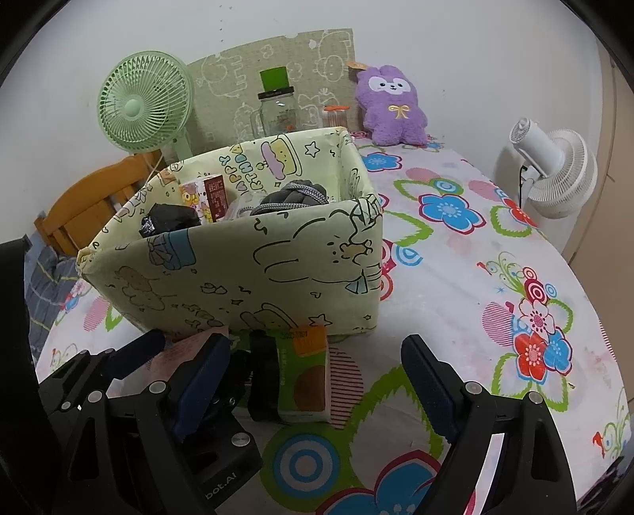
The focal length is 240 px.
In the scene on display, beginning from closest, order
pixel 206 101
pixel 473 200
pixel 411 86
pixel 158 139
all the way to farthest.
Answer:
pixel 473 200
pixel 158 139
pixel 411 86
pixel 206 101

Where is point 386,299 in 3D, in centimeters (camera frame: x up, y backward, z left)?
(-2.1, -17.5, -5.3)

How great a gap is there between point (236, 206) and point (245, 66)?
0.49 metres

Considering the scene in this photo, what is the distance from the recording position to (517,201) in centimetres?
49.5

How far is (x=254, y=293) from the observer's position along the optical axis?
0.12 metres

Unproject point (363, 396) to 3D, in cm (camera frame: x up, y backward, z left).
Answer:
(-7.4, -12.9, -2.9)

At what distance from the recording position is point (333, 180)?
0.22m

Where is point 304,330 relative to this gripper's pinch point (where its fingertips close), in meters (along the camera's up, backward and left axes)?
(0.002, -0.012, 0.007)

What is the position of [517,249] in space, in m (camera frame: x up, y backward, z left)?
(0.023, -0.186, -0.208)

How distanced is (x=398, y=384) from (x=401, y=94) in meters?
0.51

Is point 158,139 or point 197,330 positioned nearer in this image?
point 197,330

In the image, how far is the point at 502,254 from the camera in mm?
185

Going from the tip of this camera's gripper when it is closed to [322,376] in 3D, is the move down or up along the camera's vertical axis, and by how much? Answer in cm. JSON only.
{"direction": "down", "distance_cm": 1.9}

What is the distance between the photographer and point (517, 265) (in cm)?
17.3

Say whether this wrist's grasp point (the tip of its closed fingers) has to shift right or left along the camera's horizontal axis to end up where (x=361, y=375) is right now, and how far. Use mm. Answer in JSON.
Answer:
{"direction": "right", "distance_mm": 28}

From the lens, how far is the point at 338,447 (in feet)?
0.36

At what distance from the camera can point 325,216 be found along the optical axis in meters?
0.09

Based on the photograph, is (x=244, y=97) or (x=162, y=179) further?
(x=244, y=97)

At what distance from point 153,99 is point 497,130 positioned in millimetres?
855

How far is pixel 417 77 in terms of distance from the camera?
1.378 feet

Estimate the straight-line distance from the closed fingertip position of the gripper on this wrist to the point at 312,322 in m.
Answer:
0.01

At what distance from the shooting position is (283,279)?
4.55 inches

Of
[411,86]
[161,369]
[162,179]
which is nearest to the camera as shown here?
[161,369]

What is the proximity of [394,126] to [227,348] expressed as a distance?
0.47 meters

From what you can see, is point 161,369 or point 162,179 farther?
point 162,179

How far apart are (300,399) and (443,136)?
0.70 m

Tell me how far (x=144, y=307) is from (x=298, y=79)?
573mm
